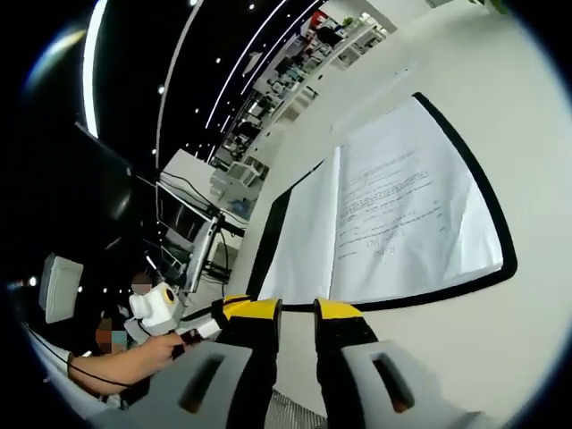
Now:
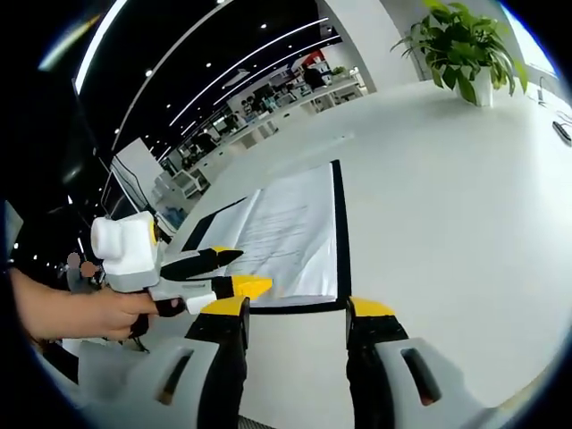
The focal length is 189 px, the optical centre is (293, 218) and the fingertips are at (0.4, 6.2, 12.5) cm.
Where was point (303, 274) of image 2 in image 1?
[462, 241]
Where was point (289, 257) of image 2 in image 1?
[428, 220]
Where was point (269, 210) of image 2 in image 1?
[368, 164]
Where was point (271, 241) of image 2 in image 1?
[389, 204]
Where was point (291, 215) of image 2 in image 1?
[400, 166]
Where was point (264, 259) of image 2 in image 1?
[391, 230]
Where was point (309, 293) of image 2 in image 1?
[477, 267]
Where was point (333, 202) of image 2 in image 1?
[447, 138]
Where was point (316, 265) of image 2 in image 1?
[472, 225]
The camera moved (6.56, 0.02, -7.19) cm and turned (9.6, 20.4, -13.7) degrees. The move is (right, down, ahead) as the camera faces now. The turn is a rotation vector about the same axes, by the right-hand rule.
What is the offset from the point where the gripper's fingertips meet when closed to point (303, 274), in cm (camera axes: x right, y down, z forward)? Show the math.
Same point in image 1: (462, 241)
Lens distortion: too large to triangulate
Depth by eye ≈ 20.1 cm
Right of the camera ≈ 1.1 cm
Down from the camera ≈ 6.2 cm
From the fingertips = (right, down, depth) − fingertips = (1.1, 6.2, 20.1) − (0.4, 6.2, 12.5) = (0.7, 0.0, 7.6) cm
Would closing now pinch that exact spot? no
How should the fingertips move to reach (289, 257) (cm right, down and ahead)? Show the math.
Same point in image 1: (428, 220)
Lens distortion: too large to triangulate
Depth by eye ≈ 24.0 cm
Right of the camera ≈ -0.6 cm
Down from the camera ≈ 5.1 cm
From the fingertips = (right, down, depth) − fingertips = (-0.6, 5.1, 24.0) − (0.4, 6.2, 12.5) = (-1.0, -1.1, 11.5) cm
Would closing now pinch that exact spot? no
